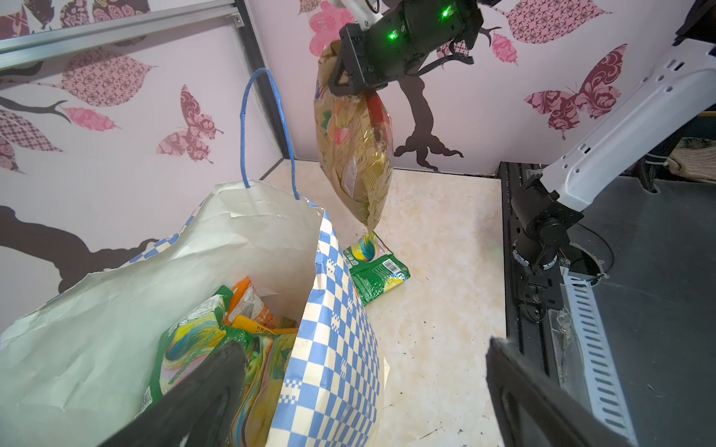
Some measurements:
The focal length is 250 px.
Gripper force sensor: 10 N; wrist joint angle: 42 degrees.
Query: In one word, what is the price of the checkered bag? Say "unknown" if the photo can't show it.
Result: Unknown
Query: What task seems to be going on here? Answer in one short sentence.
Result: A robot arm seems to be moving packets between the table and a bag.
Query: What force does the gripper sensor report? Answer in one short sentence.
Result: The gripper force sensor reports 10 N.
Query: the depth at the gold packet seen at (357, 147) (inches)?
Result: 13.8 inches from the camera.
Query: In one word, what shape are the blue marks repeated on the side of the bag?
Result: Square
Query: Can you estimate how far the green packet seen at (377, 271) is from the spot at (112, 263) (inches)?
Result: The distance is about 22.2 inches.
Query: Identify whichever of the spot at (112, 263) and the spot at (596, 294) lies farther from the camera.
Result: The spot at (112, 263) is farther.
